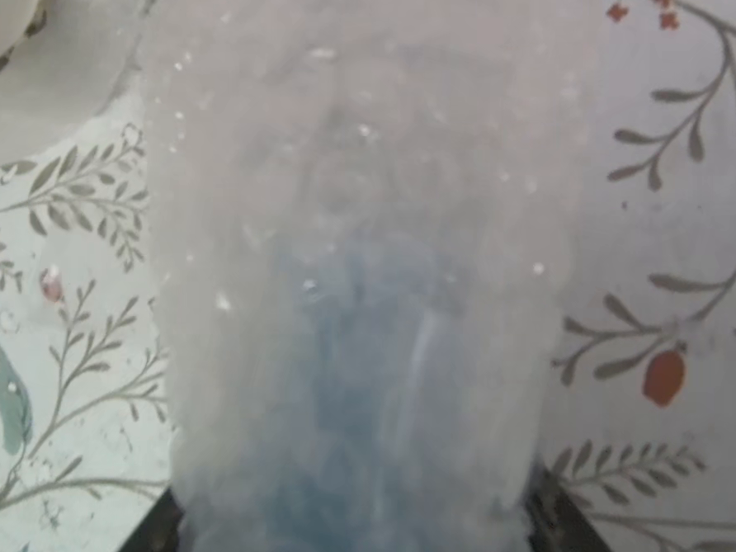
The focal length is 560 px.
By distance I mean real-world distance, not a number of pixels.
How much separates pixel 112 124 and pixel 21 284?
5.2 centimetres

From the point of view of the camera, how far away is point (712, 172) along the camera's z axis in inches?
4.61

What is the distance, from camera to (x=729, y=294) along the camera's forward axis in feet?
0.388

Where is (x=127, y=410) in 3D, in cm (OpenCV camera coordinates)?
(-6.5, 3.3, 15.6)

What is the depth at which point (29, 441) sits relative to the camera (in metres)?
0.164

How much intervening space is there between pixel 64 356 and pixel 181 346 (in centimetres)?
5.0

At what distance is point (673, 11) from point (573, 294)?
6.3 centimetres

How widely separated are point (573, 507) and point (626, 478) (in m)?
0.045

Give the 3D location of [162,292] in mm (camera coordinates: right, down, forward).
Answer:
(-53, 3, 145)

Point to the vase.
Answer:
[350, 385]

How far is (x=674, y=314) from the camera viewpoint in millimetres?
121

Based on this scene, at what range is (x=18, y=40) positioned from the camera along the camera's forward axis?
14.3 centimetres

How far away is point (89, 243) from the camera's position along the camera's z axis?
15.7 centimetres

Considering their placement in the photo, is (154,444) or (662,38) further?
(154,444)

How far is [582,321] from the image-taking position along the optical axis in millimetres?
125

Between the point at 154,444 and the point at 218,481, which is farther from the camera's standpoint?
the point at 154,444

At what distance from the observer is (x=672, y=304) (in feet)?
0.396
